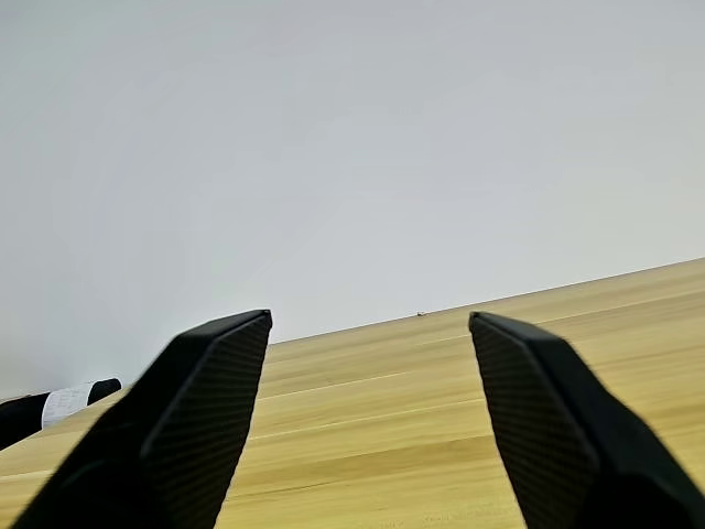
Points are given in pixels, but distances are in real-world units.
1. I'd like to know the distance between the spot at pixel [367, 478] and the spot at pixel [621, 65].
Around 93.5cm.
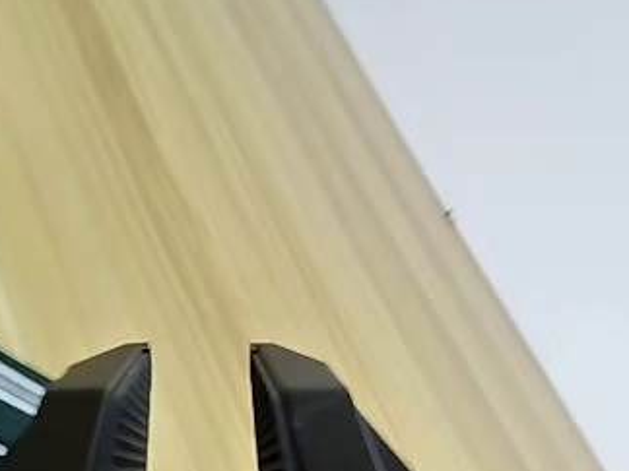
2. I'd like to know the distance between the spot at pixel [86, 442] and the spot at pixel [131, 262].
Around 19.3cm.
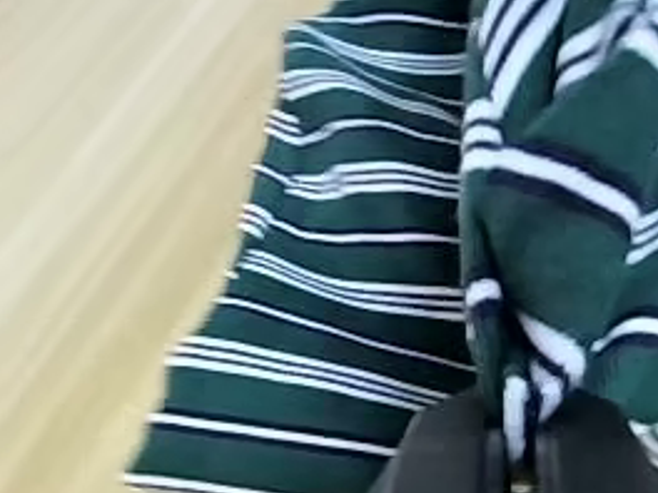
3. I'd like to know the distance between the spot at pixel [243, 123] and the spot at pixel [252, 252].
Around 8.4cm.
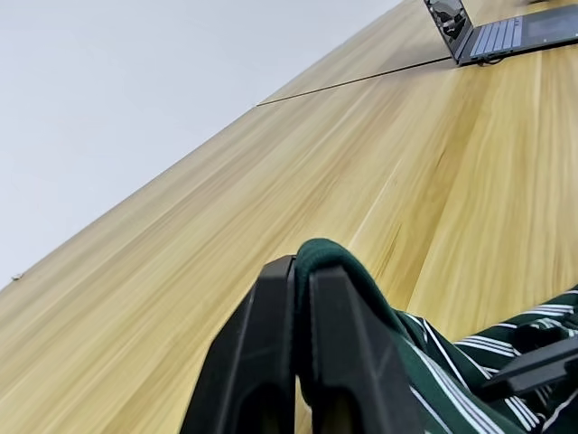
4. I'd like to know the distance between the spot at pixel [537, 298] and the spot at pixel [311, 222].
Around 24.6cm.
